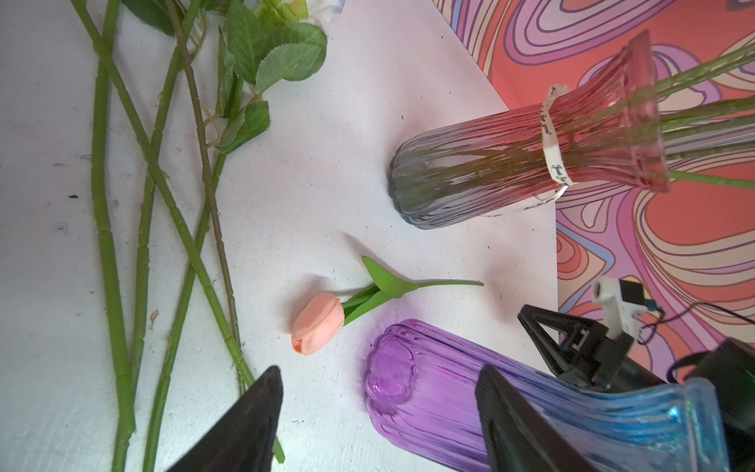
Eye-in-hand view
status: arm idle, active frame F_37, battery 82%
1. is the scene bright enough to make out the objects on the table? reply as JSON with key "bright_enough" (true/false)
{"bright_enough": true}
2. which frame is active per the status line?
F_37
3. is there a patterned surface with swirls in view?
yes, there is
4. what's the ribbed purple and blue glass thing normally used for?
It's normally used for holding cut flowers in water.
